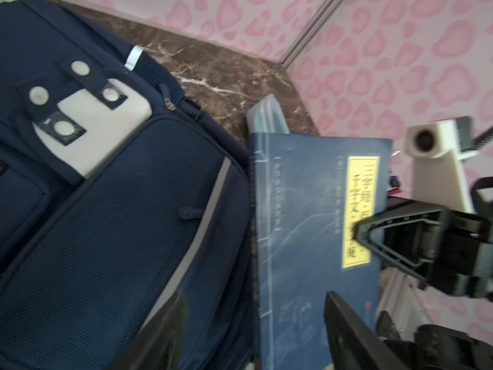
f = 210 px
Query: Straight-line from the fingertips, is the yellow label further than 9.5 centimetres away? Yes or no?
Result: yes
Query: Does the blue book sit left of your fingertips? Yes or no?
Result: no
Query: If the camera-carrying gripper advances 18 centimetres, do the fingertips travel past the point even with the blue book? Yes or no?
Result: yes
